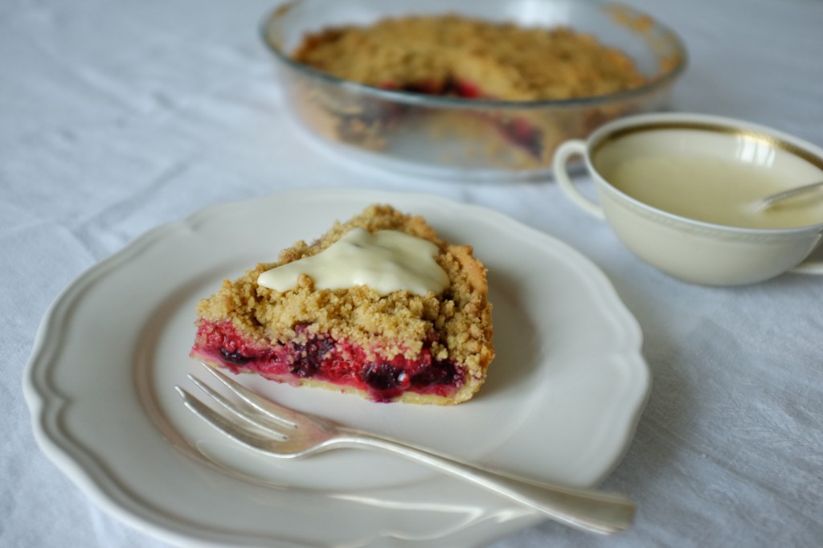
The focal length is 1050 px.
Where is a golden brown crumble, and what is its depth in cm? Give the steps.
Location: (471, 57)
Endpoints: (300, 44), (644, 76)
Apparent size = √((644 − 300)² + (76 − 44)²) = 345 px
Physical size ≈ 18.8 cm
Depth = focal length × physical size ÷ apparent size = 1050 × 18.8 ÷ 345 = 57.2 cm
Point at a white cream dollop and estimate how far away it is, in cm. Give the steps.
Location: (366, 264)
Endpoints: (258, 277), (436, 261)
Apparent size = √((436 − 258)² + (277 − 261)²) = 179 px
Physical size ≈ 6.4 cm
Depth = focal length × physical size ÷ apparent size = 1050 × 6.4 ÷ 179 = 37.5 cm
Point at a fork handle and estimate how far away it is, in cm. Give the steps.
Location: (513, 488)
Endpoints: (336, 439), (632, 520)
Apparent size = √((632 − 336)² + (520 − 439)²) = 307 px
Physical size ≈ 8.8 cm
Depth = focal length × physical size ÷ apparent size = 1050 × 8.8 ÷ 307 = 30.1 cm
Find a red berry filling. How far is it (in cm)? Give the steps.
Location: (330, 364)
Endpoints: (197, 344), (460, 383)
Apparent size = √((460 − 197)² + (383 − 344)²) = 266 px
Physical size ≈ 9.2 cm
Depth = focal length × physical size ÷ apparent size = 1050 × 9.2 ÷ 266 = 36.3 cm
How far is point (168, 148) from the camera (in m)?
0.519
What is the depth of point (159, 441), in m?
0.329
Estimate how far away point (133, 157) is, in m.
0.509
